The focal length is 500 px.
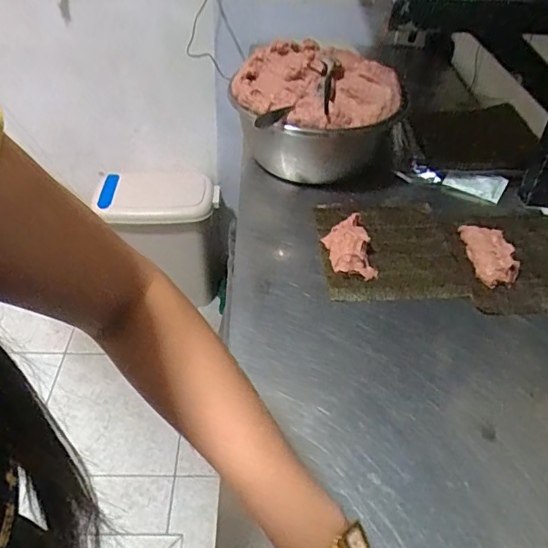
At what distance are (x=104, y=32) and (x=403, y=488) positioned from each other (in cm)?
137.1

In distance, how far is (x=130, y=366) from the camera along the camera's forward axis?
35.1 cm

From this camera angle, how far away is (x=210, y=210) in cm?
148.0

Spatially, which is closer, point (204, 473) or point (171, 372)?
point (171, 372)

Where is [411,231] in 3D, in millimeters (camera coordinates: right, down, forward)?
(207, -64, 756)

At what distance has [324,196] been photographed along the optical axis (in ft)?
2.65

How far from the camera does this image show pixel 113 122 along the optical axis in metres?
1.49

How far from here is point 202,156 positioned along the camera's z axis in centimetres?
152.1

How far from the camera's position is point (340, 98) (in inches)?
31.22

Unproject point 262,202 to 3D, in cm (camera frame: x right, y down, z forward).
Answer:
(-2.0, -11.9, 83.9)

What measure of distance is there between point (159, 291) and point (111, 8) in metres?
1.28

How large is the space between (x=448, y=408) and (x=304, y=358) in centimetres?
16.3

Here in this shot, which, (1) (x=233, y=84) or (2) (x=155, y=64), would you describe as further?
(2) (x=155, y=64)

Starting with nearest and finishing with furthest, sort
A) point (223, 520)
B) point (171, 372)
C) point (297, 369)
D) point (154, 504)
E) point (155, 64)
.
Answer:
point (171, 372) < point (223, 520) < point (297, 369) < point (154, 504) < point (155, 64)

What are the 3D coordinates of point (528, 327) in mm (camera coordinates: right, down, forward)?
(314, 66, 618)

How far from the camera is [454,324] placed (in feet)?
2.04

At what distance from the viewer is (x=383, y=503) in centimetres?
45.8

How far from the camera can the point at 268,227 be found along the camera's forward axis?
80.6 centimetres

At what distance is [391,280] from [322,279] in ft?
0.31

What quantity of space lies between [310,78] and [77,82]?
3.085 feet

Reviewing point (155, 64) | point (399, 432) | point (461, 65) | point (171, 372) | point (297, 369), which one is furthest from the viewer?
point (155, 64)

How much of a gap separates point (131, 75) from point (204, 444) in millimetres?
1386

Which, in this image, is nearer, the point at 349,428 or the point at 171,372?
the point at 171,372
